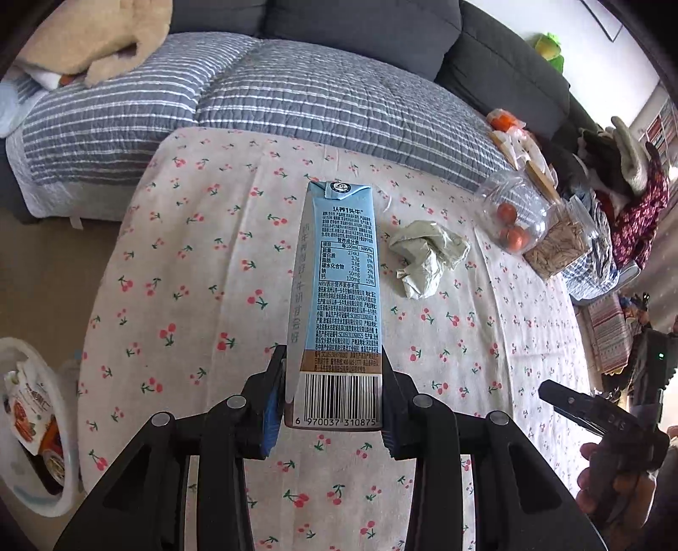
nearer the camera? point (348,293) or point (219,394)
Point (348,293)
4.9 inches: is point (283,428) farther than that from the camera? Return a boolean.
True
Looking at this photo, is point (468,187) or point (200,137) farther from where the picture was taken?
Point (468,187)
Depth to point (272,210), please. In inches, please.
9.7 inches
How much distance lies between point (219,394) and point (272,210), point to point? In inches, please.
6.9 inches
distance point (283,428) and point (200,137)
In inches, please.
13.1 inches
